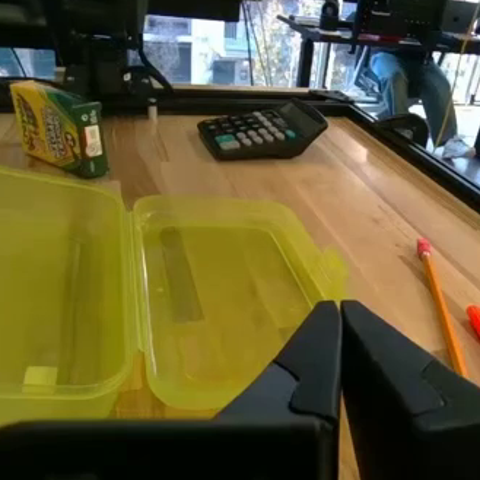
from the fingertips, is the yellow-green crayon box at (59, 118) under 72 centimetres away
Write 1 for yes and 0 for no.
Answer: 1
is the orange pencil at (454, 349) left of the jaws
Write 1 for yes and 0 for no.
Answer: 0
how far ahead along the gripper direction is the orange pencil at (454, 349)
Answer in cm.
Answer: Estimated 17.4 centimetres.
